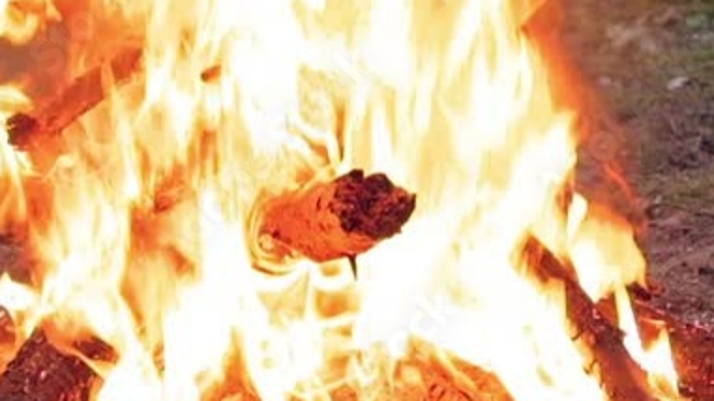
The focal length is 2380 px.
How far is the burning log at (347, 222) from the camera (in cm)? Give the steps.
Edges: (264, 248), (414, 194)
Real span ≈ 39.0 cm
Apparent span = √((414 − 264)² + (248 − 194)²) = 159 px
Depth = focal length × real span ÷ apparent span = 2380 × 39.0 ÷ 159 = 583.8 cm
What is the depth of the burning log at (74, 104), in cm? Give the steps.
Edges: (9, 140), (139, 62)
Real span ≈ 39.7 cm
Apparent span = √((139 − 9)² + (140 − 62)²) = 152 px
Depth = focal length × real span ÷ apparent span = 2380 × 39.7 ÷ 152 = 621.6 cm
